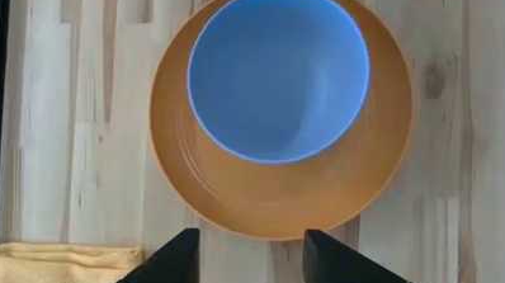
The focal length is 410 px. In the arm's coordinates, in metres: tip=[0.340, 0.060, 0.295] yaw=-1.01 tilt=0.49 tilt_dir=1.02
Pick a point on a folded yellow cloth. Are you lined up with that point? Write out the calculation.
Folded yellow cloth: pixel (62, 282)
Going straight down, the gripper lands at: (305, 223)
Offset right in the image ≈ -0.254 m
Offset up in the image ≈ -0.062 m
Image right, in the arm's axes = (cos(yaw), sin(yaw)) = (cos(-1.01), sin(-1.01)) = (0.532, -0.847)
Image up, in the arm's axes = (-sin(yaw), cos(yaw)) = (0.847, 0.532)
Move = offset right × image right + offset up × image up = -0.254 × (0.532, -0.847) + (-0.062) × (0.847, 0.532) = (-0.188, 0.182) m
Goal = tip + move = (0.340, 0.060) + (-0.188, 0.182) = (0.152, 0.242) m
Distance to move = √((-0.188)² + 0.182²) = 0.262 m
Lined up (within 0.02 m)? 0.262 ≥ 0.02, so no
